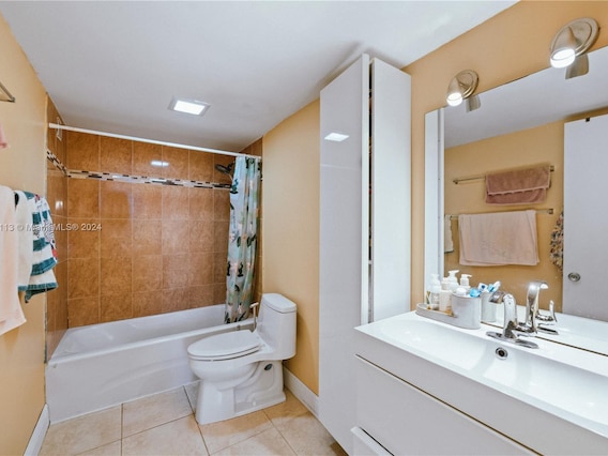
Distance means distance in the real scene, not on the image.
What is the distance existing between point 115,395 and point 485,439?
2.41 m

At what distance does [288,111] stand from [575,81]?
5.57 ft

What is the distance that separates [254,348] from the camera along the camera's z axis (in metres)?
2.04

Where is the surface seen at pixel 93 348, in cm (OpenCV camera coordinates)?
(-193, 111, 259)

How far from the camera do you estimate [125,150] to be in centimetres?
281

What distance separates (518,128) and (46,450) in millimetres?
3064

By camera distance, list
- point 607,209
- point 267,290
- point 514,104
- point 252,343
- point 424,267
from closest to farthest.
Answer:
1. point 607,209
2. point 514,104
3. point 424,267
4. point 252,343
5. point 267,290

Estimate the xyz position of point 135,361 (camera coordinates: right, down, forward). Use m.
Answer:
(-1.29, 1.02, 2.15)

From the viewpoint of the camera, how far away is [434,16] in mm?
1251

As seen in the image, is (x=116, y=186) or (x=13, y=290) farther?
(x=116, y=186)

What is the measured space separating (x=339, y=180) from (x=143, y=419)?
210 centimetres

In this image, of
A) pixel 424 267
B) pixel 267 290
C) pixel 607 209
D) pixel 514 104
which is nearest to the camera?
pixel 607 209

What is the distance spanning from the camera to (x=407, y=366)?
103cm

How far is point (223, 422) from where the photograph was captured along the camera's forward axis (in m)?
1.92

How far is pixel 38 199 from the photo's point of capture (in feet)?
4.71

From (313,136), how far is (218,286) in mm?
2135

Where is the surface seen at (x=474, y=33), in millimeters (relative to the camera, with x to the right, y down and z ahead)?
(815, -926, 1317)

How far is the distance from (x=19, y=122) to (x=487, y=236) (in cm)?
242

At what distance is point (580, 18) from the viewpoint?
1.03 m

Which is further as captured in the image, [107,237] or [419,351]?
[107,237]

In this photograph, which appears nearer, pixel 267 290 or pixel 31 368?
pixel 31 368

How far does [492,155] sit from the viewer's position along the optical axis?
130cm

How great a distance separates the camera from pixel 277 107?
2157 millimetres
